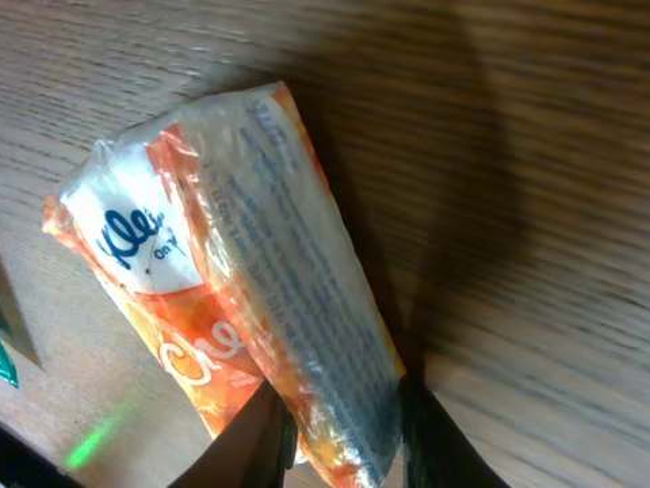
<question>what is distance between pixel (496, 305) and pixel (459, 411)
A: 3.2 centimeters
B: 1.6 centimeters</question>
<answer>A</answer>
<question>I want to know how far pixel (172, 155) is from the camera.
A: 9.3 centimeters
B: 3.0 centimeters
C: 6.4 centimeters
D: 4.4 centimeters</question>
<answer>C</answer>
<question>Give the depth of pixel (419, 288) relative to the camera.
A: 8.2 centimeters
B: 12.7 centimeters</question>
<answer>A</answer>
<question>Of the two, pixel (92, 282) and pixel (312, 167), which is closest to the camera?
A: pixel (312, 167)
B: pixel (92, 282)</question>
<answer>A</answer>
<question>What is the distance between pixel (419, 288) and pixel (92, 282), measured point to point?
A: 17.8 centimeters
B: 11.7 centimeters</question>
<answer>B</answer>
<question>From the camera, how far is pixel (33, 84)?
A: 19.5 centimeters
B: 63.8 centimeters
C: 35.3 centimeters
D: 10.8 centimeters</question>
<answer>D</answer>
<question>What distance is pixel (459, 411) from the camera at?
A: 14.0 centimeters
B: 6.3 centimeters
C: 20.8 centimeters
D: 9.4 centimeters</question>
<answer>D</answer>
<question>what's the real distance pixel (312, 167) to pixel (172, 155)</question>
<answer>2.1 centimeters</answer>
